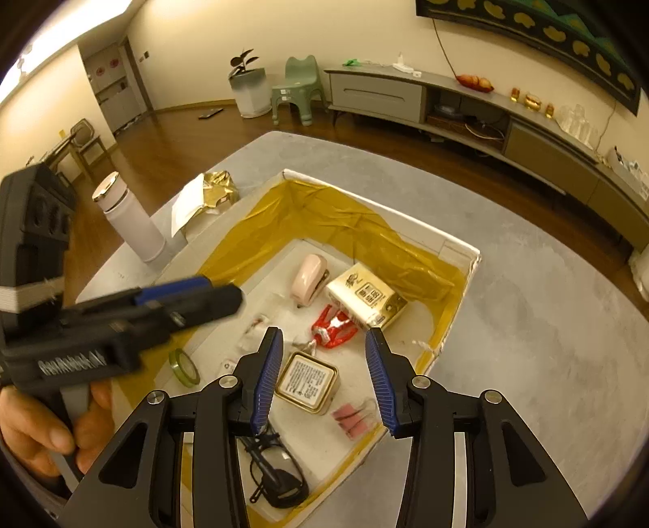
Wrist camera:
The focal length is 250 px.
Query: So is the surface at (387, 271) further from the camera than 60 cm, would you say? True or false?
Result: false
Query: Need depth of the surface at (463, 276) from the camera. Measure in cm. No need to be exact.
Result: I'd say 20 cm.
Query: Could you check if the surface at (439, 196) is closer to the camera than 30 cm? True or false?
Result: false
